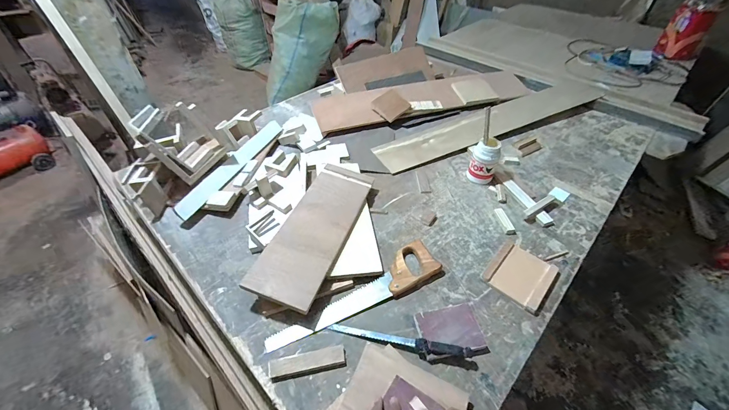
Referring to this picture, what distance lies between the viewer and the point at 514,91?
142.4cm

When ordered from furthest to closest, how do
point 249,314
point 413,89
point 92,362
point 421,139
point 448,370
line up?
point 92,362, point 413,89, point 421,139, point 249,314, point 448,370

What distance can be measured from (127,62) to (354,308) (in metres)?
1.406

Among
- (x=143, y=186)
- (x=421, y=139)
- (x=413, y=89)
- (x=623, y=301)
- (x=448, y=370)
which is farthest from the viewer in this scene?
(x=623, y=301)

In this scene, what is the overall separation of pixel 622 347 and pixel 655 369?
127mm

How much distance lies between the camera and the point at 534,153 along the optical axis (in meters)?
1.092

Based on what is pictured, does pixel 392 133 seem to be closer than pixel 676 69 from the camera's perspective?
Yes

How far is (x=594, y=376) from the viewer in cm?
131.5

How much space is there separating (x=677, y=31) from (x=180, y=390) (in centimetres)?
302.3

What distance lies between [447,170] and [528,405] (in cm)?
104.4

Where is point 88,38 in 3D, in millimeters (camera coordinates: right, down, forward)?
(-1044, -631, 1175)

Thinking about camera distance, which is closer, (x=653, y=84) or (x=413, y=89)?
(x=413, y=89)

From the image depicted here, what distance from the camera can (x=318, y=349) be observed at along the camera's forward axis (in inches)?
24.95

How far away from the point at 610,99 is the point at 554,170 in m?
0.597

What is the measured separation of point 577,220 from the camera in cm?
87.9

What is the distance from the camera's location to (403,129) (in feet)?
3.871

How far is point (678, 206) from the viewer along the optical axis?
76.71 inches

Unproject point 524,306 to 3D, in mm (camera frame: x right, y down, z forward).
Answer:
(357, 226, 690)

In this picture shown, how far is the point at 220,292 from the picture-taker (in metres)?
0.723

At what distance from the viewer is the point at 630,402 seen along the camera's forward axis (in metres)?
1.252

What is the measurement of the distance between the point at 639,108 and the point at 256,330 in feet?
5.308

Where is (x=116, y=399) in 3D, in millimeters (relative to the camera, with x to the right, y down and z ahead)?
(-1014, 796, 1270)
